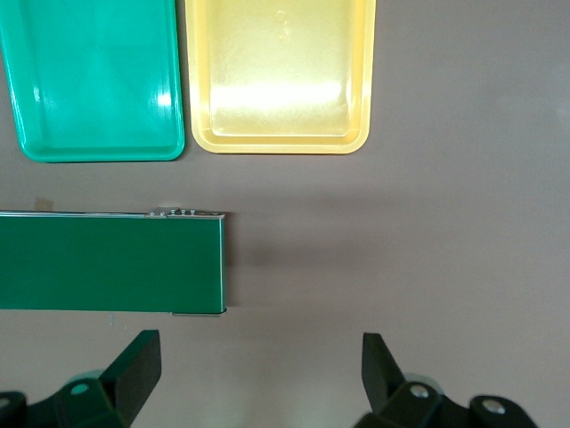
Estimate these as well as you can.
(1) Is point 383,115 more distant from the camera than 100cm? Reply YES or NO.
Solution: NO
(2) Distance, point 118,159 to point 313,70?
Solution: Approx. 32.8cm
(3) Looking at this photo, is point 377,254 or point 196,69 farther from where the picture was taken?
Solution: Point 377,254
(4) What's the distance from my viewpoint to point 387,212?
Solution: Approx. 56.6cm
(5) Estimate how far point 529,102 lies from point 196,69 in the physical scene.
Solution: Approx. 50.9cm
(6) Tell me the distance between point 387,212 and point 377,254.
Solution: Approx. 7.3cm
